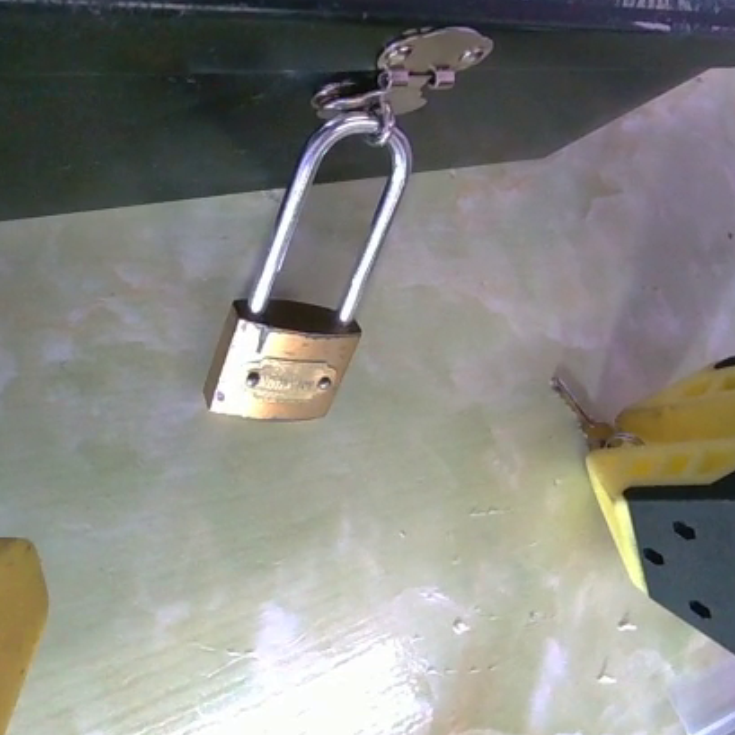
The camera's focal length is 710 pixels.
hasp position in the image = (430, 58)
padlock (x, y) = (283, 367)
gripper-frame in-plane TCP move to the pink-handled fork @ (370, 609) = No pink-handled fork visible
